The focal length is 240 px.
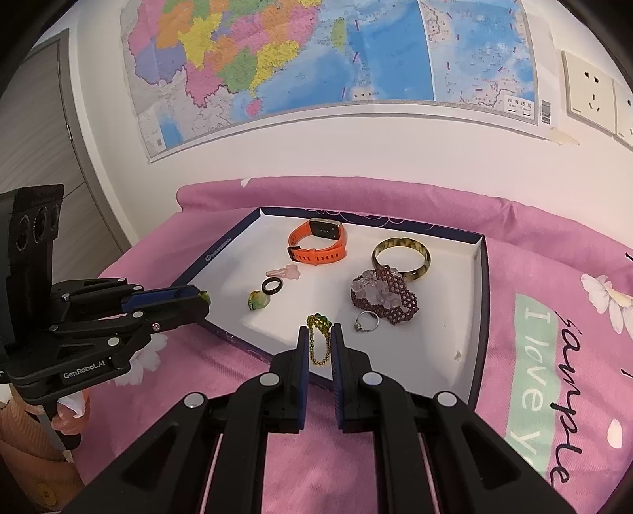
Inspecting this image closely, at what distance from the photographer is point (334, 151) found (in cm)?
32.0

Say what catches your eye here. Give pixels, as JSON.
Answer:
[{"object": "coloured map", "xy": [317, 51]}, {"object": "green-and-gold charm", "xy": [319, 337]}]

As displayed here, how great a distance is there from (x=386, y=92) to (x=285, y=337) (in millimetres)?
298

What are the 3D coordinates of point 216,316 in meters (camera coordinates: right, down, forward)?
(-0.104, 0.045, 0.231)

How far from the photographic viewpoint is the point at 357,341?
0.186 m

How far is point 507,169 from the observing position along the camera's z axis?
0.683 ft

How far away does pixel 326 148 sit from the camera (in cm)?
32.3

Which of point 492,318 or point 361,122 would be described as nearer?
point 492,318

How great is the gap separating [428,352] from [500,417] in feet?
0.261

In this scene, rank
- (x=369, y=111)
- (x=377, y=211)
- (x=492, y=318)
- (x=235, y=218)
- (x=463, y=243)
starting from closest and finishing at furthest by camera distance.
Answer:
1. (x=492, y=318)
2. (x=463, y=243)
3. (x=369, y=111)
4. (x=377, y=211)
5. (x=235, y=218)

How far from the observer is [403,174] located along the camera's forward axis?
29.3 centimetres

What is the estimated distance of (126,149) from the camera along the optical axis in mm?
608

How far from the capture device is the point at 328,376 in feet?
0.554

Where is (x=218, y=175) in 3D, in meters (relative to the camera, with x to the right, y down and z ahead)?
(-0.217, -0.215, 0.471)

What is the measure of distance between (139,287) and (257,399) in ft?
0.447

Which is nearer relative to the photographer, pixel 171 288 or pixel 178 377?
pixel 171 288

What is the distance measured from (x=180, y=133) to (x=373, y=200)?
1.573ft

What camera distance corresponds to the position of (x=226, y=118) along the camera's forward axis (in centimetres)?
35.9
